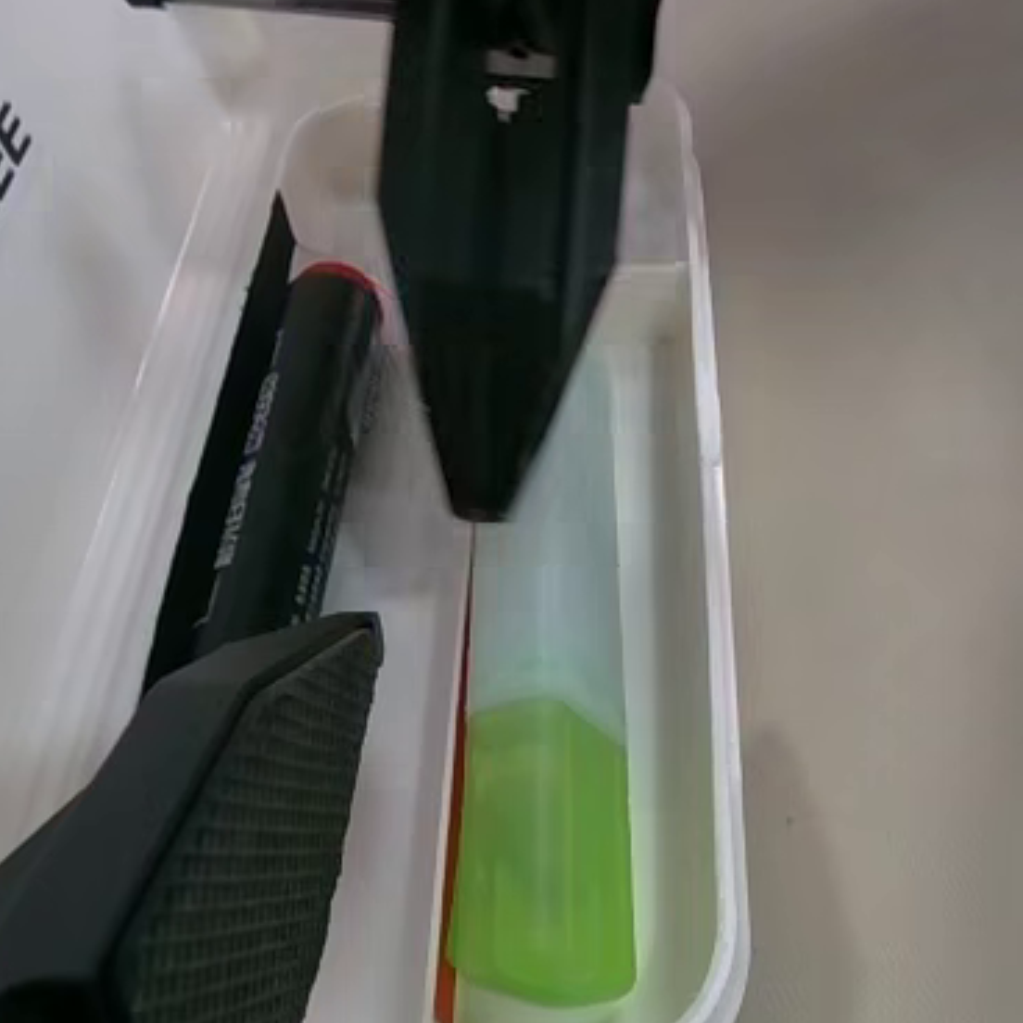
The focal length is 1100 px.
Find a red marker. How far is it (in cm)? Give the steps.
Position in the image: (276, 465)
Opposite edges: (249, 455), (346, 480)
Apparent size = sqrt((346 - 249)**2 + (480 - 455)**2) = 100 px
Real size ~ 1.4 cm
Distance from the camera = focal length * real size / apparent size = 1100 * 1.4 / 100 = 15.4 cm
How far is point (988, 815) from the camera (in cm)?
13.8
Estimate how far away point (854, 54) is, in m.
0.228
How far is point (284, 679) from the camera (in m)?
0.078
